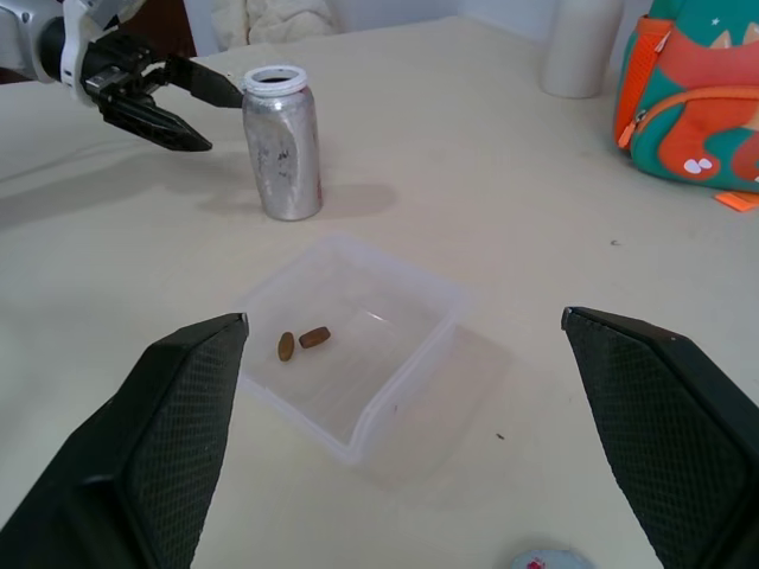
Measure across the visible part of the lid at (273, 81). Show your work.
Physical size: about 4.5 cm
Edge pixels: (243, 81), (306, 81)
Apparent size = 306 - 243 = 63 px
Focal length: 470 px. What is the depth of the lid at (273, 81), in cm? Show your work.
Distance from the camera = focal length * physical size / apparent size = 470 * 4.5 / 63 = 33.6 cm
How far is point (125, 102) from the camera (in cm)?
35.2
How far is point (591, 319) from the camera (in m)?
0.094
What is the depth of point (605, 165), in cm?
48.0
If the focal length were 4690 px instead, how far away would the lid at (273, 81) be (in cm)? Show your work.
Distance from the camera = focal length * physical size / apparent size = 4690 * 4.5 / 63 = 335.0 cm
